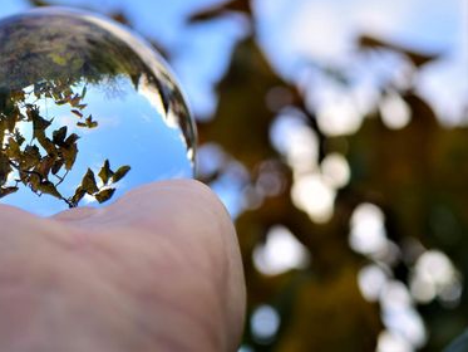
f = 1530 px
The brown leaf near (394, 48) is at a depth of 103.4 cm.
